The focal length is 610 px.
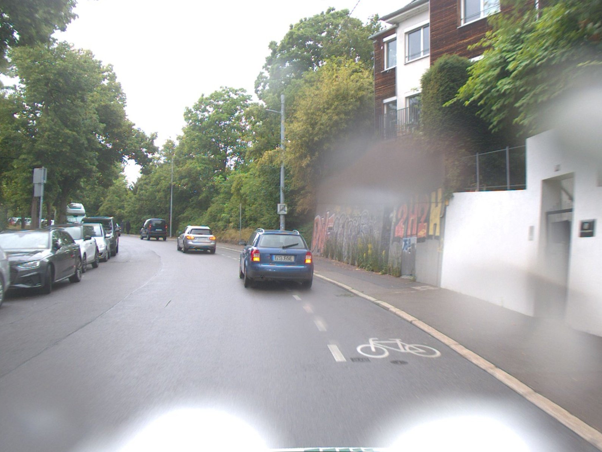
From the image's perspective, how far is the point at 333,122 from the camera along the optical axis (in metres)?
29.4

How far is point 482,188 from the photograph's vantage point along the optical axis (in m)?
14.8

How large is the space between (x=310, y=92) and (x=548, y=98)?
21.5 m

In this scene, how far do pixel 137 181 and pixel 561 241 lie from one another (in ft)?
239

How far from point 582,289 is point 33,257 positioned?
11.1 meters

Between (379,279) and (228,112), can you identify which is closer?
(379,279)

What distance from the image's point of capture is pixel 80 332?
8603 mm

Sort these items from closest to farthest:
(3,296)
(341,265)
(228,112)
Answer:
(3,296)
(341,265)
(228,112)

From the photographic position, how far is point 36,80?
83.1 feet

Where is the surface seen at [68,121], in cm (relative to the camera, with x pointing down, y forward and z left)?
(-448, 2773, 1046)

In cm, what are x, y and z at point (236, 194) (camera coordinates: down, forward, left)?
(-242, 4883, 520)

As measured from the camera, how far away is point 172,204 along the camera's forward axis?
64.6 meters

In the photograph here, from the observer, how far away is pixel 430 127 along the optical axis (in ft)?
52.9

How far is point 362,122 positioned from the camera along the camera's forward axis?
98.5 ft

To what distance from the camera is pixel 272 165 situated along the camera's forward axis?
36.9 m

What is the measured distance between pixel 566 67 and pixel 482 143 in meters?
4.95

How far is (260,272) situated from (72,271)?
5.22m

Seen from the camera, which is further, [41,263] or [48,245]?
[48,245]

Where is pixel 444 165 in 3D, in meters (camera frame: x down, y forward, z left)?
(-1.45, 15.18, -3.63)

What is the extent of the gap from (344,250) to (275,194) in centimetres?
1294

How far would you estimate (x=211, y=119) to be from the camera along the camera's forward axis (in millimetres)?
57769

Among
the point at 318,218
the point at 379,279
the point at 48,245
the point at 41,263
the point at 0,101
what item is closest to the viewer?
the point at 41,263

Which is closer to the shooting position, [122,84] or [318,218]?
[318,218]
